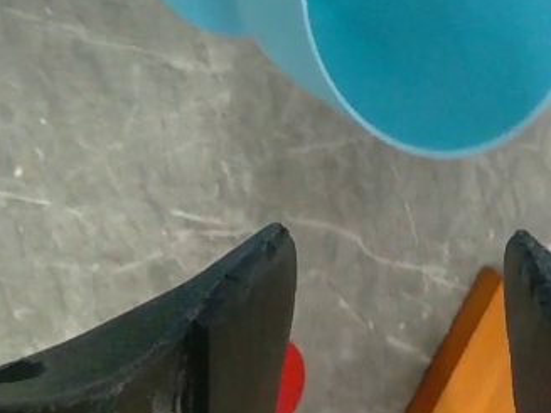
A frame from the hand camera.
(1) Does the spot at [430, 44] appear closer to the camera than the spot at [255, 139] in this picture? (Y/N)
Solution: Y
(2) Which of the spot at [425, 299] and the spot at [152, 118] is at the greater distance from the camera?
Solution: spot at [425, 299]
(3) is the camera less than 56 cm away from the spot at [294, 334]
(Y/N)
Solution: Y
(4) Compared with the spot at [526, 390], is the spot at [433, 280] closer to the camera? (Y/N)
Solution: N
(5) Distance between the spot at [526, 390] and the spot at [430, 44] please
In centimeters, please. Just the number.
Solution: 12.9
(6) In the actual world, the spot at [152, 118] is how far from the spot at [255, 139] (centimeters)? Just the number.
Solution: 4.7
